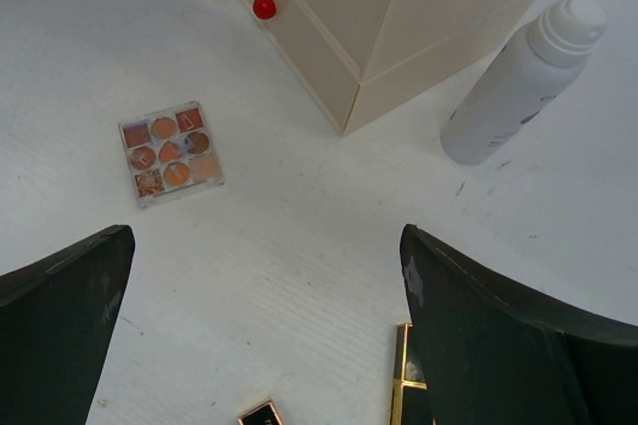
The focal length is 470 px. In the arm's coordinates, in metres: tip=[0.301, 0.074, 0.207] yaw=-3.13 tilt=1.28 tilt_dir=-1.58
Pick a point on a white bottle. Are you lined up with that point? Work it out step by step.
White bottle: at (543, 58)
Going straight down, the gripper lands at: (263, 317)
Gap right in the picture ≈ 0.147 m
Gap up in the picture ≈ 0.119 m
Picture right, in the arm's axes = (cos(yaw), sin(yaw)) = (cos(-3.13), sin(-3.13)) = (-1.000, -0.012)
Picture up, in the arm's axes = (-sin(yaw), cos(yaw)) = (0.012, -1.000)
Move = gap right * picture right + gap up * picture up = 0.147 * (-1.000, -0.012) + 0.119 * (0.012, -1.000) = (-0.146, -0.121) m
Goal = tip + move = (0.301, 0.074) + (-0.146, -0.121) = (0.155, -0.047) m
Length of the move = sqrt((-0.146)^2 + (-0.121)^2) = 0.190 m
Lined up (within 0.02 m)? 0.190 >= 0.02, so no
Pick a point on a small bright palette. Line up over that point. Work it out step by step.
Small bright palette: at (173, 161)
Going straight down, the gripper lands at: (263, 317)
Gap right in the picture ≈ -0.071 m
Gap up in the picture ≈ 0.113 m
Picture right, in the arm's axes = (cos(yaw), sin(yaw)) = (cos(-3.13), sin(-3.13)) = (-1.000, -0.012)
Picture up, in the arm's axes = (-sin(yaw), cos(yaw)) = (0.012, -1.000)
Move = gap right * picture right + gap up * picture up = -0.071 * (-1.000, -0.012) + 0.113 * (0.012, -1.000) = (0.072, -0.112) m
Goal = tip + move = (0.301, 0.074) + (0.072, -0.112) = (0.373, -0.038) m
Length of the move = sqrt(0.072^2 + (-0.112)^2) = 0.133 m
Lined up to begin with (within 0.02 m)? 0.133 >= 0.02, so no
